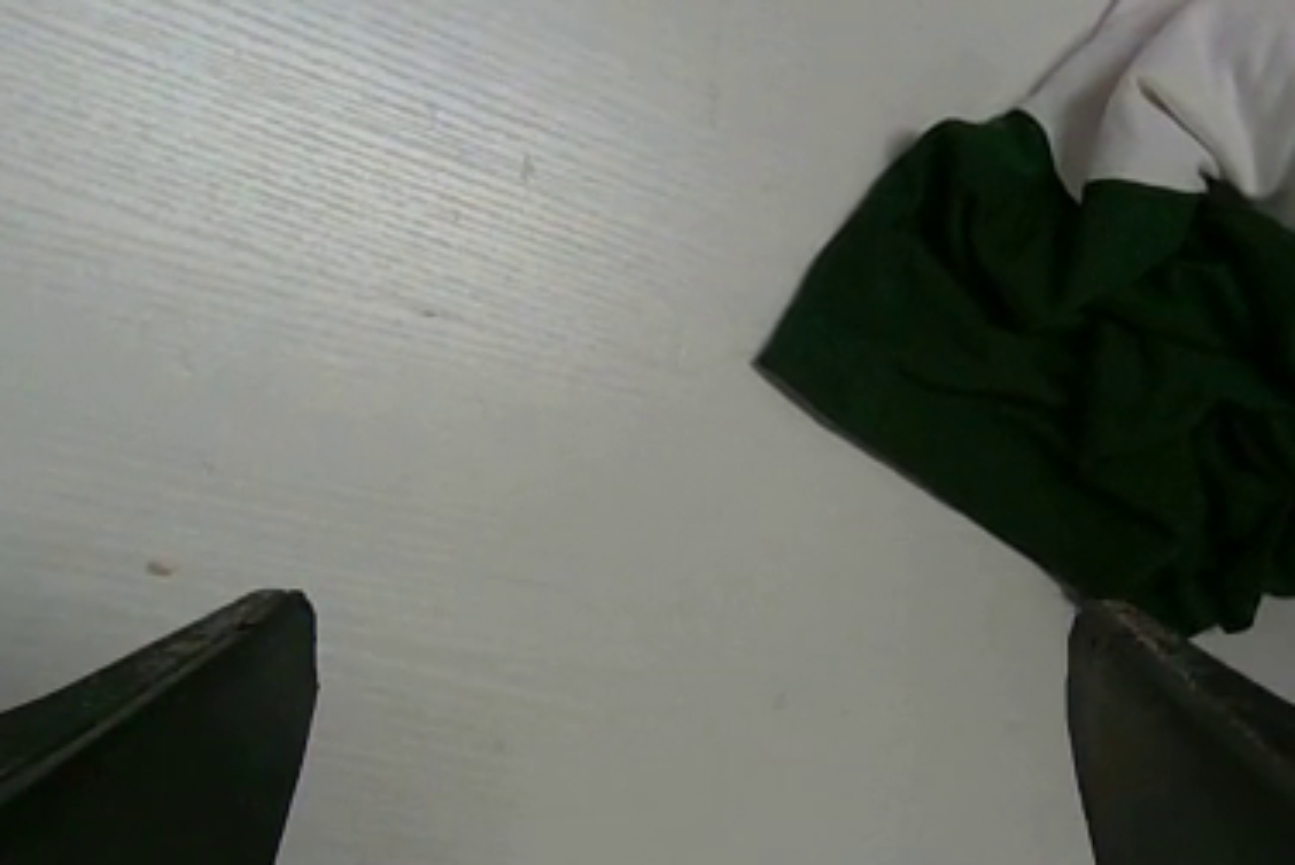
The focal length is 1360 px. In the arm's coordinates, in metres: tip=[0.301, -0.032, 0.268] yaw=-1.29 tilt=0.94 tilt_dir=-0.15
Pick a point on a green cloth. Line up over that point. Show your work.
Green cloth: at (1127, 373)
Spot straight below the gripper: (267, 485)
Gap right in the picture ~ 0.277 m
Gap up in the picture ~ 0.030 m
Picture right, in the arm's axes = (cos(yaw), sin(yaw)) = (cos(-1.29), sin(-1.29)) = (0.277, -0.961)
Picture up, in the arm's axes = (-sin(yaw), cos(yaw)) = (0.961, 0.277)
Move = gap right * picture right + gap up * picture up = 0.277 * (0.277, -0.961) + 0.030 * (0.961, 0.277) = (0.106, -0.258) m
Target = tip + move = (0.301, -0.032) + (0.106, -0.258) = (0.407, -0.290) m
Distance to move = sqrt(0.106**2 + (-0.258)**2) = 0.279 m
Lined up to begin with (within 0.02 m)? 0.279 >= 0.02, so no
